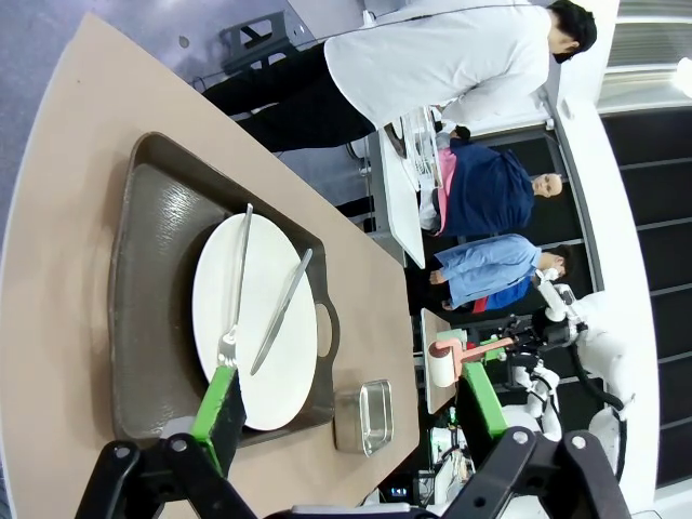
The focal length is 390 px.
How far is the spot at pixel 244,334 away from the spot at pixel 328,68 in cm?

89.6 centimeters.

How far is the spot at pixel 292,416 away from the spot at pixel 54,229 in cm?

34.8 centimeters.

How far is the spot at pixel 115,174 away from the spot at pixel 616,199 in cm?

482.3 centimeters.

Work out how far the spot at pixel 404,68 is from the camera's viewpoint. Measure in cm.

97.0 centimeters.

In this picture, how far from the camera is the spot at pixel 54,229 in cm?

23.5 centimeters.

Say whether the spot at pixel 244,334 sits closer to the lens than the spot at pixel 115,174 does.

No.

